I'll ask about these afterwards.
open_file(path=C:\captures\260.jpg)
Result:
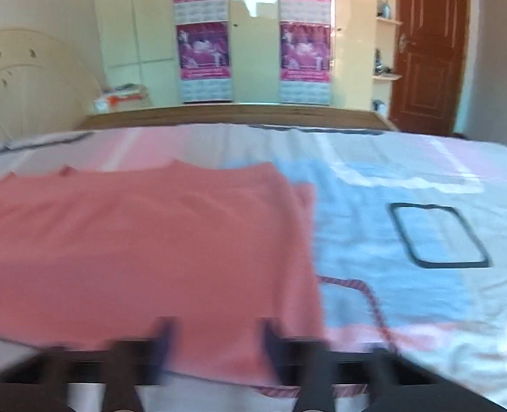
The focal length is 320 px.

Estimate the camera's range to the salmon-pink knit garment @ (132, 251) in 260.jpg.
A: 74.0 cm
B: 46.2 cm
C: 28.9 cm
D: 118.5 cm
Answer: C
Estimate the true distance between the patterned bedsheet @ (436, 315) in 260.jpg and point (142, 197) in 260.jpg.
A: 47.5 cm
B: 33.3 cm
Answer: B
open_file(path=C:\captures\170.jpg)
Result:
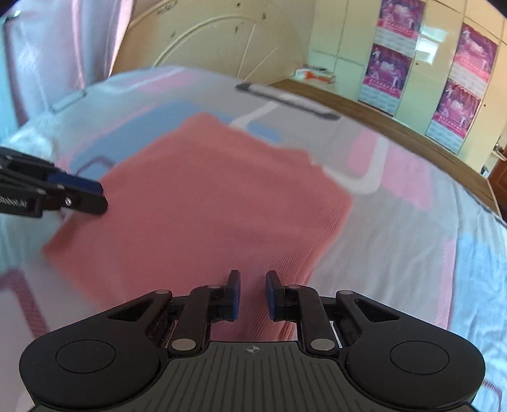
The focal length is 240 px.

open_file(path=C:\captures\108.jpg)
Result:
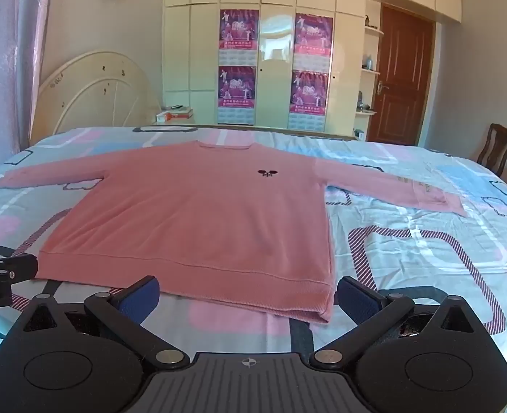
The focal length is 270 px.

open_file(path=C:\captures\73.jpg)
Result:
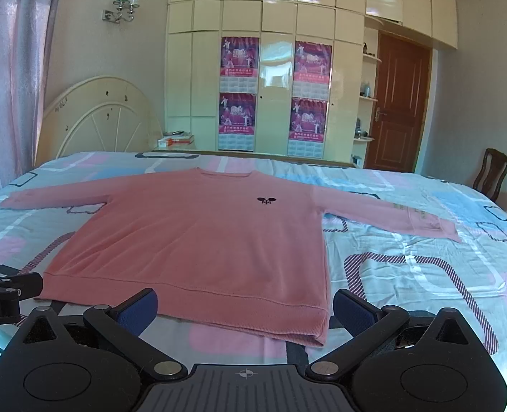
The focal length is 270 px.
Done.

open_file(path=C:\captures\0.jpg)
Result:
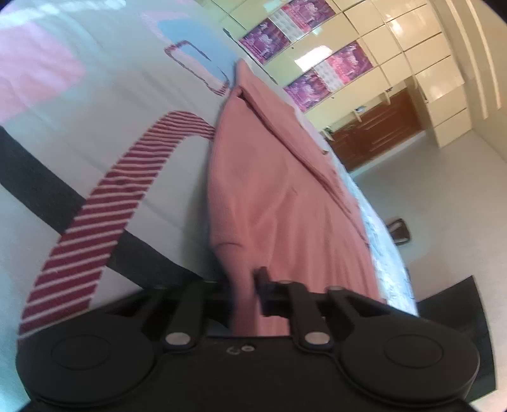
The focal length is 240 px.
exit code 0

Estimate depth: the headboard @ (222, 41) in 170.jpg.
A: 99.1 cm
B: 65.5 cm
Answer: A
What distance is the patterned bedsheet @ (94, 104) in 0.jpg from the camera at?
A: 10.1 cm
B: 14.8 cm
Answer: A
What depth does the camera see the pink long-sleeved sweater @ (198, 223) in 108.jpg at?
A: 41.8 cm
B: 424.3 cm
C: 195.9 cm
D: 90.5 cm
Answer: A
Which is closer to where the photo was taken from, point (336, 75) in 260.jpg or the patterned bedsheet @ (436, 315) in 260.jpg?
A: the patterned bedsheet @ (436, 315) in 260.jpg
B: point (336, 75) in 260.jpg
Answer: A
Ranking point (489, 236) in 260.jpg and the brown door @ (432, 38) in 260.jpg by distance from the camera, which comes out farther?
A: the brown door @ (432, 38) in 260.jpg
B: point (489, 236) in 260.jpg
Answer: A
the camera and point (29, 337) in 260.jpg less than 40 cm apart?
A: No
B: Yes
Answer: B
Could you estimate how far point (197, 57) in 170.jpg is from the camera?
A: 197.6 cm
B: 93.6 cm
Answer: B
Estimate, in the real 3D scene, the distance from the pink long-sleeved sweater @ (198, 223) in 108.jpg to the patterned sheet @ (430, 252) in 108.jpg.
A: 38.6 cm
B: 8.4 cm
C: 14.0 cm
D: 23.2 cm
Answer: A
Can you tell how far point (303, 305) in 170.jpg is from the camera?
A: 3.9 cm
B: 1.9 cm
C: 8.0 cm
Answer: C
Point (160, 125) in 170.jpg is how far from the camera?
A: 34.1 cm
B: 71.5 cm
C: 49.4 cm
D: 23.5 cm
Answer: A
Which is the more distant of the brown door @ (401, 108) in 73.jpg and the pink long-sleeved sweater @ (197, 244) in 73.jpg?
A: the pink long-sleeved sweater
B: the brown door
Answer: B
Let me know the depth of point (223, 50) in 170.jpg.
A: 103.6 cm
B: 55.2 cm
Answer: A
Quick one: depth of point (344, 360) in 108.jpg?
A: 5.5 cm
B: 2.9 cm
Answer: A
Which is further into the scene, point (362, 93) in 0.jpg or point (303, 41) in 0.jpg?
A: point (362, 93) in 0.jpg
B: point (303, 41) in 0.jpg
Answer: A
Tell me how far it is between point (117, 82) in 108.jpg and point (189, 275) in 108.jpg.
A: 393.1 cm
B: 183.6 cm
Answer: B
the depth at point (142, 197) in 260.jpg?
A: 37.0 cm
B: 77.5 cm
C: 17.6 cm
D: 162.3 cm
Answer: A
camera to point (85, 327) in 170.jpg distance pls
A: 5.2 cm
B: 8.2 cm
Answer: A
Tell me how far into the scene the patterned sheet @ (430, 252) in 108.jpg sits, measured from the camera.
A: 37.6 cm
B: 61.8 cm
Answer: A
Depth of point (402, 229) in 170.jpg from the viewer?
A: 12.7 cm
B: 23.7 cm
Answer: B
